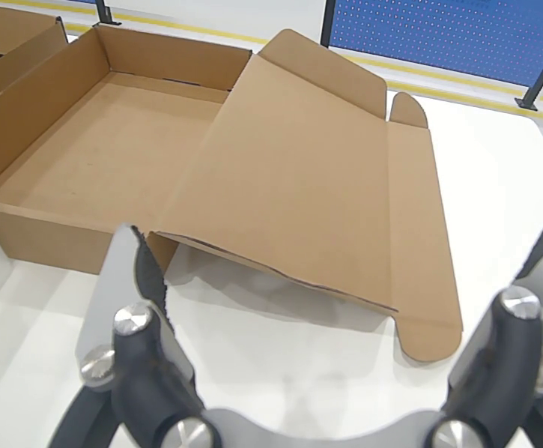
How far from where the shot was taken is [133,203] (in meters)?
0.38

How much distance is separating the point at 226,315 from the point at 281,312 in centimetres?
4.5

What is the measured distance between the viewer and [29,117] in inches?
16.36

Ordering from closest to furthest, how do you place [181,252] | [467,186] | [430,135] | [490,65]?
1. [181,252]
2. [467,186]
3. [430,135]
4. [490,65]

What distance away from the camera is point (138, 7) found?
7.889 ft

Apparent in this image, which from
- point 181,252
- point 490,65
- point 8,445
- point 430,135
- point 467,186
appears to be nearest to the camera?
point 8,445

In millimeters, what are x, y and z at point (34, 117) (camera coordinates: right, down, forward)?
(-262, -118, 423)

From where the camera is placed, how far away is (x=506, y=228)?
37.7 cm

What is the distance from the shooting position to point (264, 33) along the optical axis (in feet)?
7.73

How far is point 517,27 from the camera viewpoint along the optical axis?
191.0 centimetres

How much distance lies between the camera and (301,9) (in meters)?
2.18

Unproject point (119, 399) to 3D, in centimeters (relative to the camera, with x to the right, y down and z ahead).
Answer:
(-3.0, 3.4, 7.5)

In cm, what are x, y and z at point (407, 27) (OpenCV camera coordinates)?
(85.2, -125.2, 210.2)

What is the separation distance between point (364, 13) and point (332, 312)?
2.33 m

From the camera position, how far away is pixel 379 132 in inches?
18.19

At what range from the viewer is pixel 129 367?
0.258 feet

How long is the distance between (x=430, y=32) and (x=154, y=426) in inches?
101.89

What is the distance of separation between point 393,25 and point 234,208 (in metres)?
2.34

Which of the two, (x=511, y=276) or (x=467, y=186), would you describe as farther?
(x=467, y=186)

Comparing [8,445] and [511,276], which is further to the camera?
[511,276]

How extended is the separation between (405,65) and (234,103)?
7.672 feet

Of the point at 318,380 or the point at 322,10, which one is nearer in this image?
the point at 318,380

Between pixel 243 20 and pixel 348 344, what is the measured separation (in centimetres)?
249.9
